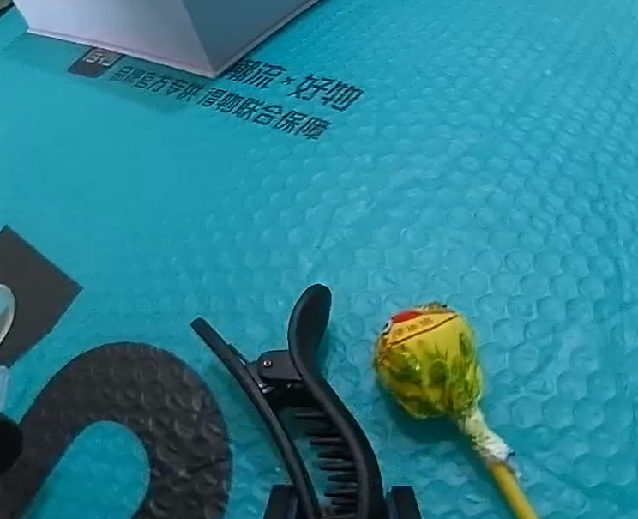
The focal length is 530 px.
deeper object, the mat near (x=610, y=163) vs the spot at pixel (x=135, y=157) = The spot at pixel (x=135, y=157).
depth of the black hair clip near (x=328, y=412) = 12.0cm.
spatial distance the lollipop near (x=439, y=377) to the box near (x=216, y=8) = 18.3cm.
